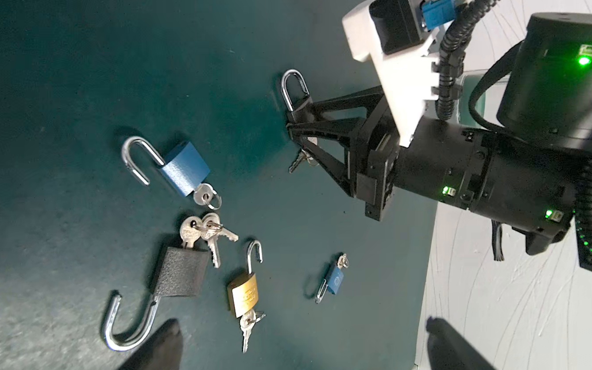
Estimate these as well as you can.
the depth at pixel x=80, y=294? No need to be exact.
I'd estimate 16 centimeters.
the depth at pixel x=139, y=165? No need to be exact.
I'd estimate 18 centimeters.
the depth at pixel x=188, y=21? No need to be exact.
I'd estimate 19 centimeters.
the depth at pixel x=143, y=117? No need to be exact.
I'd estimate 17 centimeters.
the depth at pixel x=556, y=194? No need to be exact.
I'd estimate 18 centimeters.
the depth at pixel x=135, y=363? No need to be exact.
I'd estimate 8 centimeters.
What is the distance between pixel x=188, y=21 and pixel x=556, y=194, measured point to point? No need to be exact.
Around 25 centimeters.
